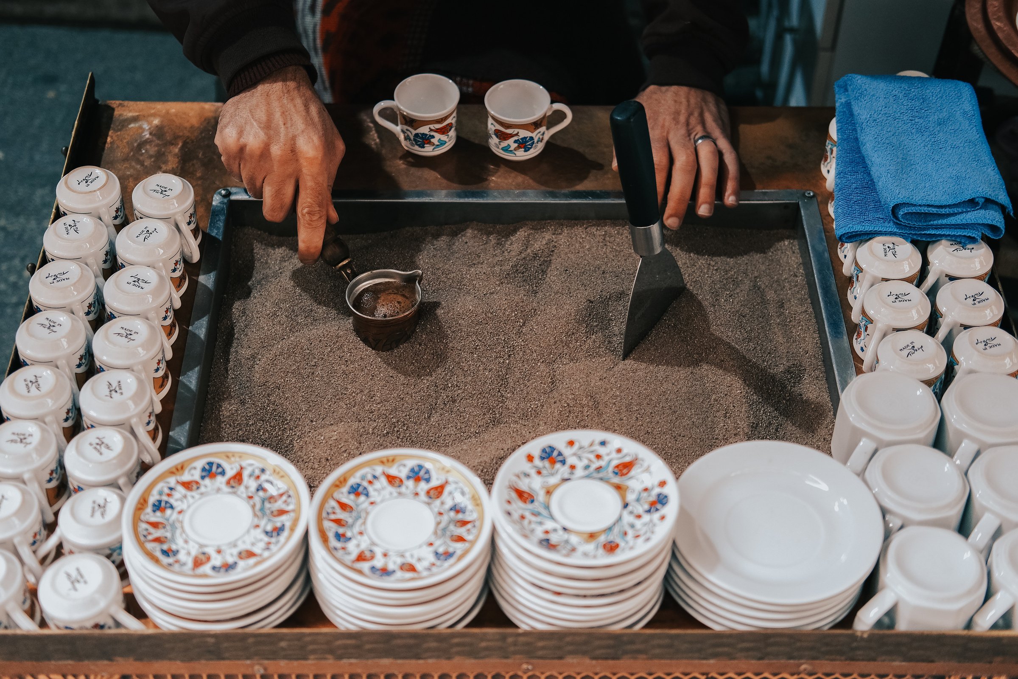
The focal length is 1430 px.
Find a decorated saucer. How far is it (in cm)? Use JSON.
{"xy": [218, 514], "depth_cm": 89.0}
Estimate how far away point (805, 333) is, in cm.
110.9
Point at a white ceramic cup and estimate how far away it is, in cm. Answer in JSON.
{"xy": [927, 581], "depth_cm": 86.6}
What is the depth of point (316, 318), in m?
1.11
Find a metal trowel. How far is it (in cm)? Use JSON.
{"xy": [644, 226], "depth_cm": 105.9}
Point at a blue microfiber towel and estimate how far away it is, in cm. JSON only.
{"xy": [913, 161], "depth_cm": 112.6}
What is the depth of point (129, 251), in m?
1.06
